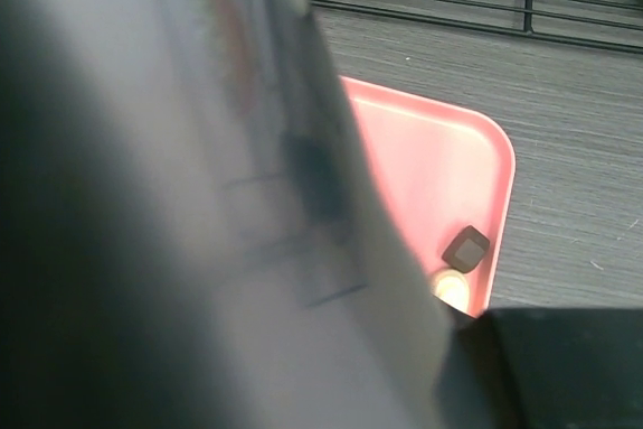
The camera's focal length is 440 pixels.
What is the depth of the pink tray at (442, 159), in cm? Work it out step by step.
Physical span ≈ 8.6 cm
Edge pixels: (387, 205), (513, 155)
Span in pixels = √((513 - 387)² + (205 - 155)²) = 136 px
Distance from the camera = focal length × physical span / span in pixels = 440 × 8.6 / 136 = 27.8 cm
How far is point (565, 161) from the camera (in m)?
0.29
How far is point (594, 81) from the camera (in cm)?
30.2
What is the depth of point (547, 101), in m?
0.30
